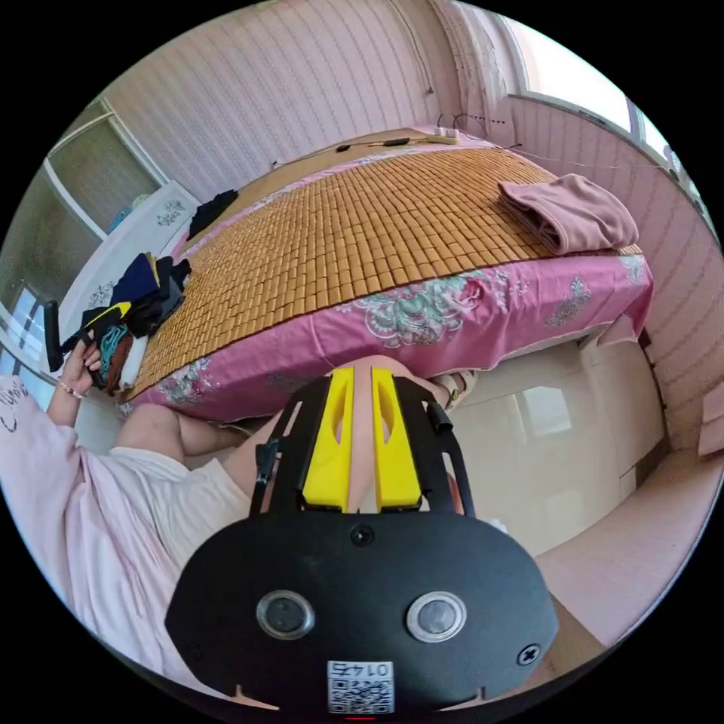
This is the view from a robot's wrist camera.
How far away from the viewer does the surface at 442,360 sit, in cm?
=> ~42.2 centimeters
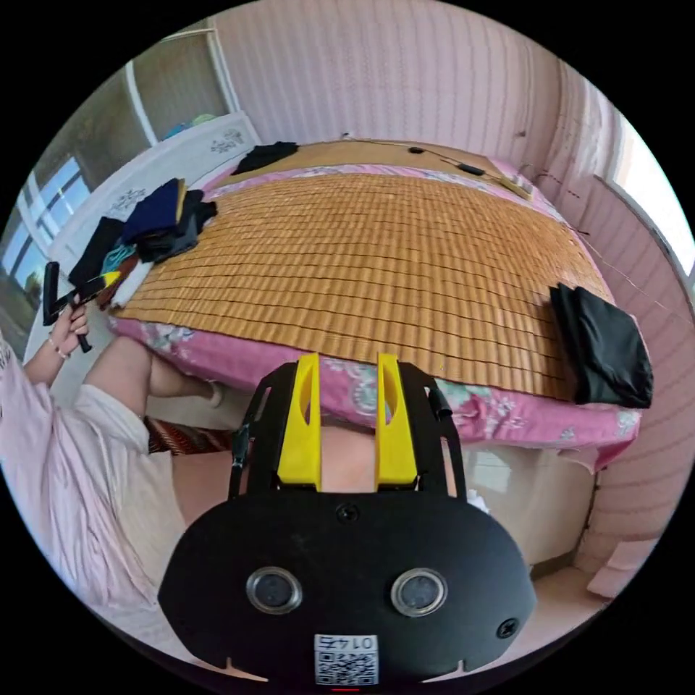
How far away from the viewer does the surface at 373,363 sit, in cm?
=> ~30.0 centimeters
